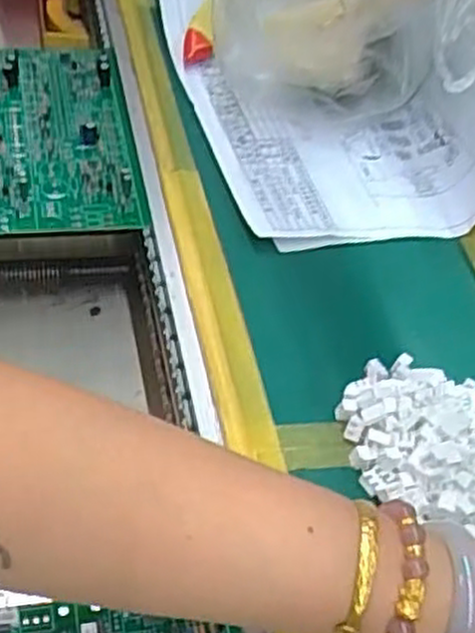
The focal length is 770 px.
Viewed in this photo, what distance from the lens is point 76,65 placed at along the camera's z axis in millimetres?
530

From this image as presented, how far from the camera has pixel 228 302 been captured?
1.298 ft

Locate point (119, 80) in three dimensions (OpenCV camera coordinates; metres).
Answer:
(-0.078, -0.154, 0.523)

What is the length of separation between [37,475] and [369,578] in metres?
0.110

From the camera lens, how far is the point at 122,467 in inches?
9.13

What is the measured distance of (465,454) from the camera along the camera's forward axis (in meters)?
0.345

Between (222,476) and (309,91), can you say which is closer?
(222,476)

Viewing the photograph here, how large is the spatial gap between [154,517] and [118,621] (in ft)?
0.313

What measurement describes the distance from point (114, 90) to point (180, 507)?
0.355m

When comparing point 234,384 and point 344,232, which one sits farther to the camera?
point 344,232

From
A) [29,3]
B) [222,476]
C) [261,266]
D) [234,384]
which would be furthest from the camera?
[29,3]

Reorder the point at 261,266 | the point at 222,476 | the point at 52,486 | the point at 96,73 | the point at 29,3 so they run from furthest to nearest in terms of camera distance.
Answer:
the point at 29,3 → the point at 96,73 → the point at 261,266 → the point at 222,476 → the point at 52,486

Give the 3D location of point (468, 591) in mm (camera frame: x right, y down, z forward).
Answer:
(77, 92, 256)

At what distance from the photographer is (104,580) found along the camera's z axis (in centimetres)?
23.5

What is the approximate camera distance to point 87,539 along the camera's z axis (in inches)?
8.96

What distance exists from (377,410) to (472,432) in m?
0.043

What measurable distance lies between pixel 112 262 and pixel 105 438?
297 mm

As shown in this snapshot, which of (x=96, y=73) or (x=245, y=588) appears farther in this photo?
(x=96, y=73)

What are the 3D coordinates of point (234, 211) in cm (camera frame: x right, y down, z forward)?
(-0.2, -5.9, 45.2)

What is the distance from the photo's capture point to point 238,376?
373 millimetres

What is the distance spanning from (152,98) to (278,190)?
108mm

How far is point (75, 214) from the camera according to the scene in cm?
44.8

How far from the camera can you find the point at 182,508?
0.232 m
